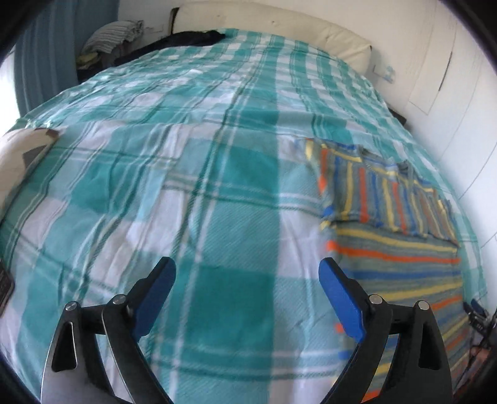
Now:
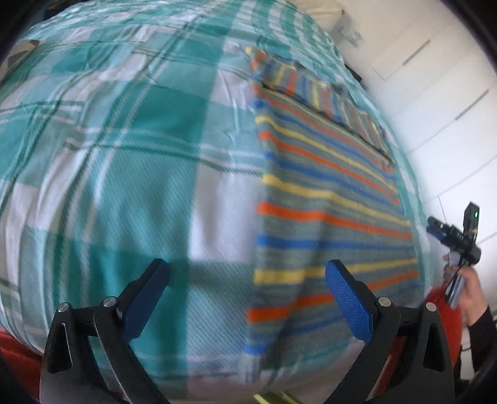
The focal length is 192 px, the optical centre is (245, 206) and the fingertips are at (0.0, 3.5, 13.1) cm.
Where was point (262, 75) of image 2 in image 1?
[334, 204]
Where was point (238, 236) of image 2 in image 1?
out of view
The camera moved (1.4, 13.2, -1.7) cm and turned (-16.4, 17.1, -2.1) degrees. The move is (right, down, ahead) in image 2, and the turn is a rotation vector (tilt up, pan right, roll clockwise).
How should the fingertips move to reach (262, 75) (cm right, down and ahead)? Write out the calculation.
Match in image 1: (334, 204)
Lens distortion: too large to triangulate
Estimated depth ≈ 23.5 cm
Right of the camera ≈ 2.6 cm
Down from the camera ≈ -19.2 cm
From the fingertips = (right, down, depth) - fingertips = (2.6, -19.2, 23.5) - (0.0, 3.5, 13.1) = (2.6, -22.7, 10.4) cm
If I closed now, would that point be between the fingertips? no
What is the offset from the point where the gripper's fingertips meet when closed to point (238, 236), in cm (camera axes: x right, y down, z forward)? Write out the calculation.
Match in image 1: out of view, so can't triangulate
Estimated depth ≈ 13.7 cm
Right of the camera = (x - centre x) × depth / focal length = (238 - 245) × 13.7 / 192 = -0.5 cm
Down from the camera = (y - centre y) × depth / focal length = (236 - 206) × 13.7 / 192 = 2.1 cm
From the fingertips = (right, down, depth) - fingertips = (-0.5, 2.1, 13.7) - (0.0, 3.5, 13.1) = (-0.5, -1.4, 0.6) cm
If I closed now, would that point be between the fingertips? maybe
